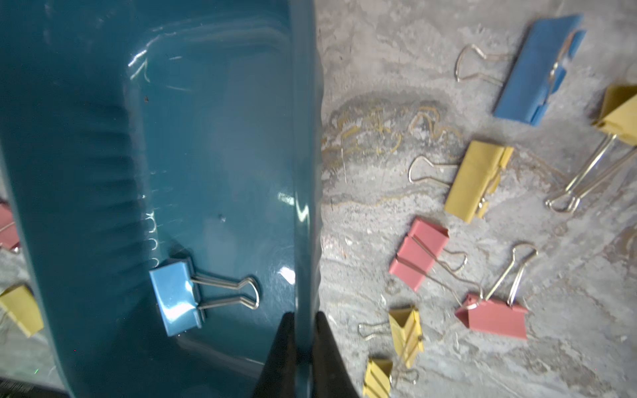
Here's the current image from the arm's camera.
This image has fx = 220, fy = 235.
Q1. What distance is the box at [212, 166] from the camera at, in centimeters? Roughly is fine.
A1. About 16 cm from the camera.

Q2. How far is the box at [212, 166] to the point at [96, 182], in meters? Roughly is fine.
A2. roughly 0.07 m

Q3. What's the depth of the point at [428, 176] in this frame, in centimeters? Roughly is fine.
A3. The camera is 17 cm from the point at [428, 176].

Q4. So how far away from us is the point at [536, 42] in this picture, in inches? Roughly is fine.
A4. 5 in or so.

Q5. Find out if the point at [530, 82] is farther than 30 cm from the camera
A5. no

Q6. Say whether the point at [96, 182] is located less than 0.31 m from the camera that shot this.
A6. yes

